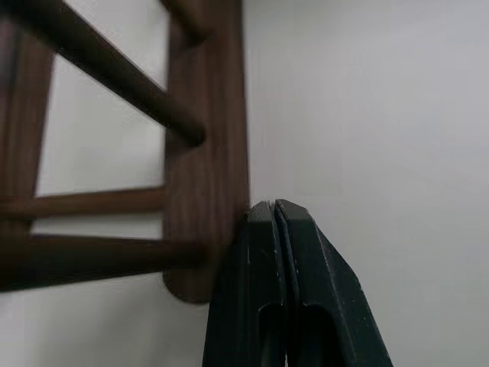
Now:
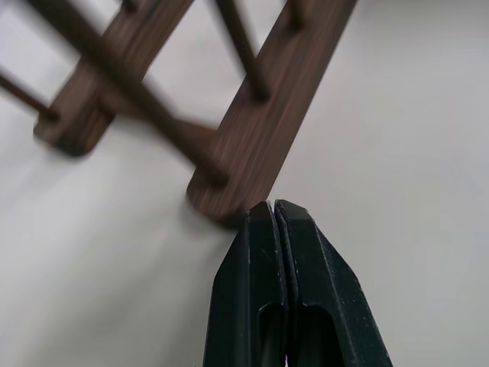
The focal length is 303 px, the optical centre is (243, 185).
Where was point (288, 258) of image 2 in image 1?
on the gripper
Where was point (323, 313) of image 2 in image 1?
on the gripper
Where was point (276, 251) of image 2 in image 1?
on the gripper
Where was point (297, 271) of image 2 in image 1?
on the gripper
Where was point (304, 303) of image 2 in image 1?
on the gripper
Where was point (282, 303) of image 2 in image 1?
on the gripper
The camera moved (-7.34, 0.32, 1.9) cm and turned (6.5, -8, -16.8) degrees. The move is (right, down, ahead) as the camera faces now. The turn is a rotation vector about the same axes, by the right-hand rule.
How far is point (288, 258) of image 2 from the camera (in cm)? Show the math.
In image 1: it moves with the camera, so can't triangulate
Depth by eye ≈ 6.7 cm
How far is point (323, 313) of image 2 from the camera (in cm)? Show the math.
In image 1: it moves with the camera, so can't triangulate
Depth by eye ≈ 5.8 cm
